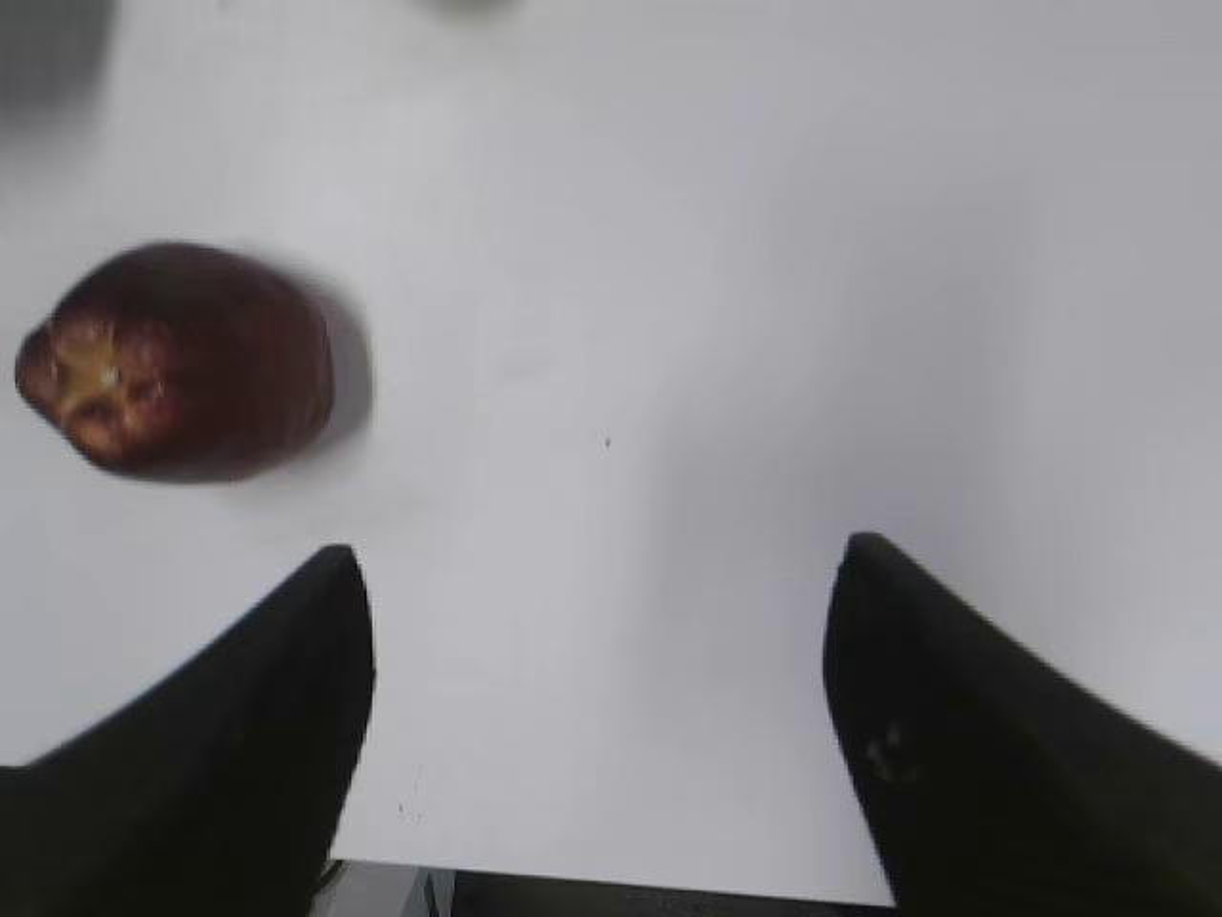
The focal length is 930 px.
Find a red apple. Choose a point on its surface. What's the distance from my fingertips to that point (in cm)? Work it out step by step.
Where the fingertips would meet: at (606, 620), depth: about 12.1 cm
Red apple: at (176, 360), depth: about 24.4 cm
Forward = object depth - fingertip depth = 24.4 - 12.1 = 12.3 cm
Right of the fingertips: about -11.2 cm
Down from the fingertips: about -4.2 cm
Straight-line distance = sqrt(forward^2 + right^2 + down^2) = sqrt(12.3^2 + (-11.2)^2 + (-4.2)^2) = 17.2 cm
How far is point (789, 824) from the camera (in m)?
0.33
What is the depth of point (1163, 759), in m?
0.07
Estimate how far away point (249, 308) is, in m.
0.27
